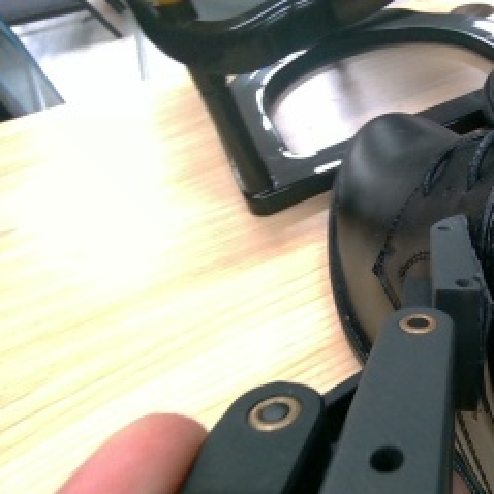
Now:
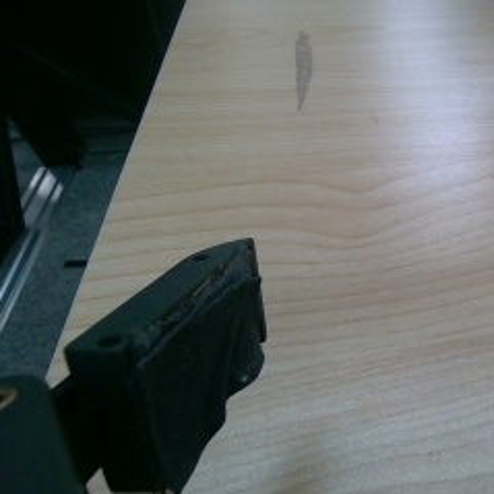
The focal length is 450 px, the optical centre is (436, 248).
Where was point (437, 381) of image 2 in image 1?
out of view
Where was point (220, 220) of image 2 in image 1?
out of view
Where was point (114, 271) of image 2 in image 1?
out of view
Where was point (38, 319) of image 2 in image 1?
out of view
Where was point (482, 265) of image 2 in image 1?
out of view
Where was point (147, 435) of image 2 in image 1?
on the gripper
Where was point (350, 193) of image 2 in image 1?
out of view
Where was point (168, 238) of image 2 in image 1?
out of view
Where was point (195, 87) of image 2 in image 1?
out of view
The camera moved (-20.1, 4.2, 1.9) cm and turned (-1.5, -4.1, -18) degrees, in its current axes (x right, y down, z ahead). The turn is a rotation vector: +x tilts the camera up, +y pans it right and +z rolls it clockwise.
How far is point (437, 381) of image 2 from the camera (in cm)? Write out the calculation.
In image 1: out of view, so can't triangulate
Depth by eye ≈ 12.6 cm
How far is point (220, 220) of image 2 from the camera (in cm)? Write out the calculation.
In image 1: out of view, so can't triangulate
Depth by eye ≈ 16.3 cm
